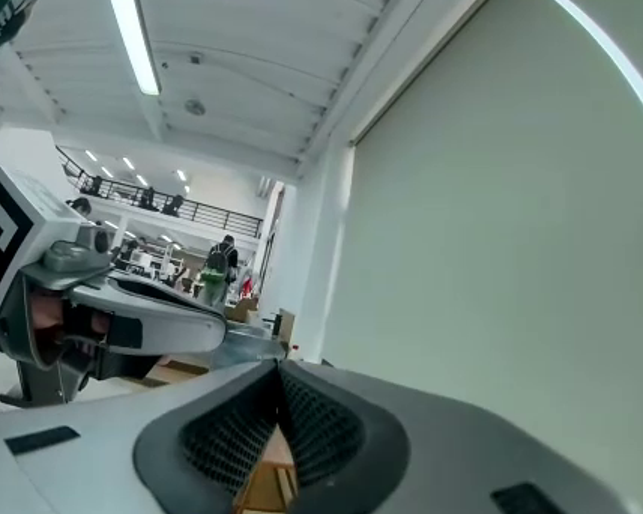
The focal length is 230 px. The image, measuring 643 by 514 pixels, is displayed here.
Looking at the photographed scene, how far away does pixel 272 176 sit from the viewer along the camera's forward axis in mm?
3160

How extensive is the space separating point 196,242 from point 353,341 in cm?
385.1

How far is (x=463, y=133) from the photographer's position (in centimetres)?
95.6

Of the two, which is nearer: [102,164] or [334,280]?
[334,280]

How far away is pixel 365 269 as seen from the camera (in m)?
1.551

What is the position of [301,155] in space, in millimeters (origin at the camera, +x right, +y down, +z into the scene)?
(-258, -1446, 3051)

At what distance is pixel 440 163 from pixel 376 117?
1110 mm

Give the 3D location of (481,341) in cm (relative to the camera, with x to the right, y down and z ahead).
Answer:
(55.4, 28.7, 69.9)

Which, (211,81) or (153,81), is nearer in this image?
(153,81)

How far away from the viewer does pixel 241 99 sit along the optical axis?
7.096 ft

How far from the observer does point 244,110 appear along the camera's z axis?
2333 millimetres

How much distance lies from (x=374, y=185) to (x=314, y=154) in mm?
1459

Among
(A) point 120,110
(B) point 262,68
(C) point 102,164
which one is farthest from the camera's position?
(C) point 102,164

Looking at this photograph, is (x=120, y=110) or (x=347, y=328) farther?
(x=120, y=110)

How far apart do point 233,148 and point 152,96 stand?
1.297 m

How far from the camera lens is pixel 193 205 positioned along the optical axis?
387.4cm

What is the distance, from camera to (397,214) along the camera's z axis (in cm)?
136.5

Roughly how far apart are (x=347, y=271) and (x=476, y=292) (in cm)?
107.3

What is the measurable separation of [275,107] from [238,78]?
549 mm

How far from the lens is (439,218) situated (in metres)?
1.042

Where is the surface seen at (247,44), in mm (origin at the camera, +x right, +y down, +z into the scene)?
(-582, -1910, 1484)

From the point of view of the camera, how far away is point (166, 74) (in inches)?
65.42

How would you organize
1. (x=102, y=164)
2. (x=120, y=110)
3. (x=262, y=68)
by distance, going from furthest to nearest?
(x=102, y=164)
(x=120, y=110)
(x=262, y=68)
